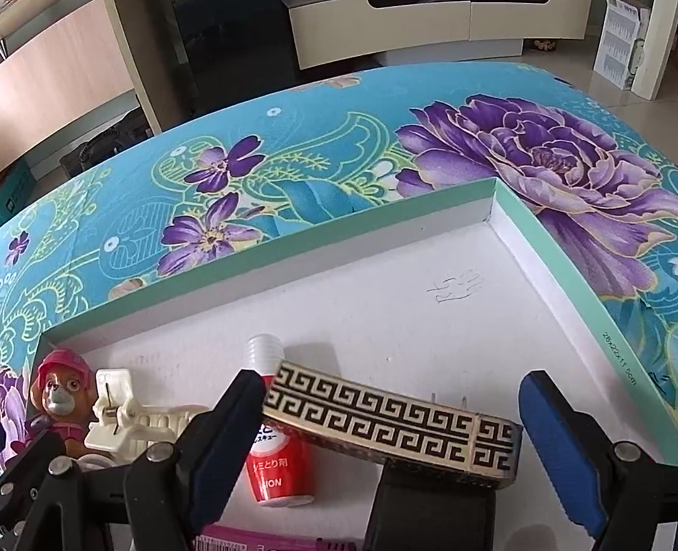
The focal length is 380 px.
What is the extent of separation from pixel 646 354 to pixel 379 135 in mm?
232

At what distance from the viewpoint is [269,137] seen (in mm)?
292

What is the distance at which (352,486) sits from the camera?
0.447 ft

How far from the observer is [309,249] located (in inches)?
7.61

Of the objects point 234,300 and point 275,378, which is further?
point 234,300

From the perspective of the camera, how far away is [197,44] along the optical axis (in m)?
0.95

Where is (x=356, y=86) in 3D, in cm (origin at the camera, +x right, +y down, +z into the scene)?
(1.2, -17.6, 32.0)

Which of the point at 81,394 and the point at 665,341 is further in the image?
the point at 81,394

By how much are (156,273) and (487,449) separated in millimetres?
220

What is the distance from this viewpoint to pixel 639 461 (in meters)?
0.06

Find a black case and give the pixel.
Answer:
(429, 517)

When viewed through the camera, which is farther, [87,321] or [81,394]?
[87,321]

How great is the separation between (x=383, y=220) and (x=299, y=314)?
6.4 cm

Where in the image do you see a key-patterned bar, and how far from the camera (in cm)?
(392,425), 9.9 cm

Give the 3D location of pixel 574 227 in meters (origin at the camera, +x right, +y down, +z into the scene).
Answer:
(0.139, -0.029, 0.192)

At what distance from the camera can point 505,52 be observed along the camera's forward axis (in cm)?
128.2

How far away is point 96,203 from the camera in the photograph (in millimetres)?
290

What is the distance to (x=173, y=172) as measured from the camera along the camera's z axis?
29.0 cm
